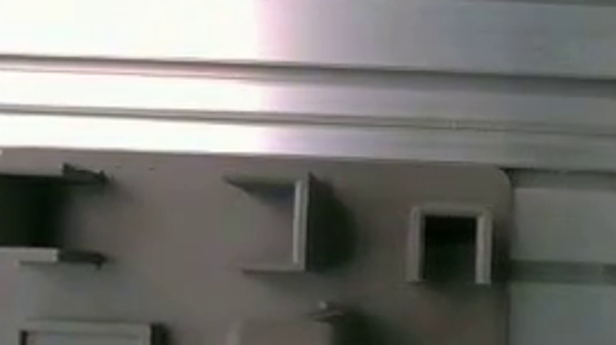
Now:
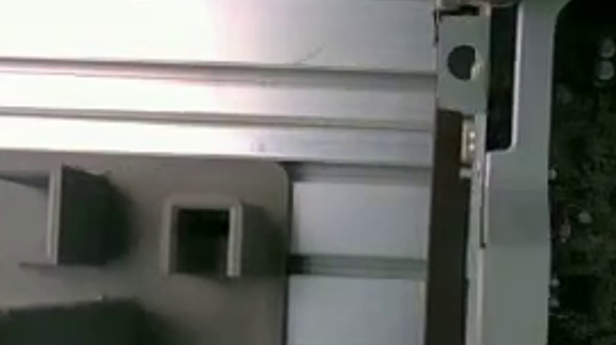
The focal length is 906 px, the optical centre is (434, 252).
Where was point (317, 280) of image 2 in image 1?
[538, 287]
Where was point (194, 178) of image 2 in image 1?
[417, 184]
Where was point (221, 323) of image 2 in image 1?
[446, 330]
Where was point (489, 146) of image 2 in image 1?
out of view
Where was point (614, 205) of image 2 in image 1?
out of view
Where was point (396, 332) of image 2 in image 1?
out of view
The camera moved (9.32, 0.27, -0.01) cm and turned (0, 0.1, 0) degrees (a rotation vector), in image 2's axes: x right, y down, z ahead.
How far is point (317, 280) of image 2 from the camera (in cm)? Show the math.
Match in image 1: (538, 287)
Lens distortion: small
Corrected for the turn = (538, 287) rotated by (0, -0.1, 0) degrees = (536, 287)
Parallax in x = 536 - 317 = 219 px
Pixels from centre = 536 - 434 = 102 px
Depth = (focal length · move right - pixels from centre · move ahead) / parallax = (906 · 9.32 - 102 · (-0.01)) / 219 = (8443.92 - (-1.02)) / 219 = 8444.94 / 219 = 38.6 cm
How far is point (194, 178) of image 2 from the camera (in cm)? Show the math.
Match in image 1: (417, 184)
Lens distortion: small
Corrected for the turn = (417, 184) rotated by (0, -0.1, 0) degrees = (415, 184)
Parallax in x = 415 - 194 = 221 px
Pixels from centre = 415 - 434 = -19 px
Depth = (focal length · move right - pixels from centre · move ahead) / parallax = (906 · 9.32 - (-19) · (-0.01)) / 221 = (8443.92 - 0.19) / 221 = 8443.73 / 221 = 38.2 cm
